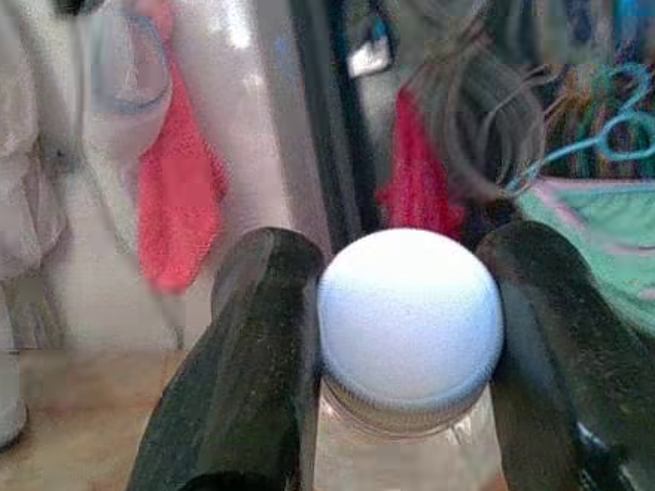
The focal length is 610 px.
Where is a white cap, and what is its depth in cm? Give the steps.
Position in the image: (410, 304)
Endpoints: (410, 229), (410, 427)
Apparent size = 427 - 229 = 198 px
Real size ≈ 2.9 cm
Depth = focal length × real size / apparent size = 610 × 2.9 / 198 = 8.9 cm
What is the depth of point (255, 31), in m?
0.716
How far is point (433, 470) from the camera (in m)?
0.126
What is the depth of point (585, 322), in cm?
6.9
